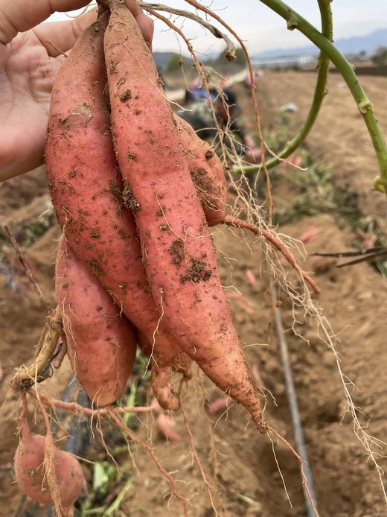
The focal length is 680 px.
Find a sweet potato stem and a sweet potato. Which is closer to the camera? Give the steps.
Sweet potato stem: at (42, 354), depth ≈ 40.7 cm
Sweet potato: at (170, 214), depth ≈ 36.4 cm
Compare the depths: 36.4 < 40.7
Closer to the camera: sweet potato
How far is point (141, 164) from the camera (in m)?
0.360
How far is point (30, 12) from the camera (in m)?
0.373
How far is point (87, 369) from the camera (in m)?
0.404
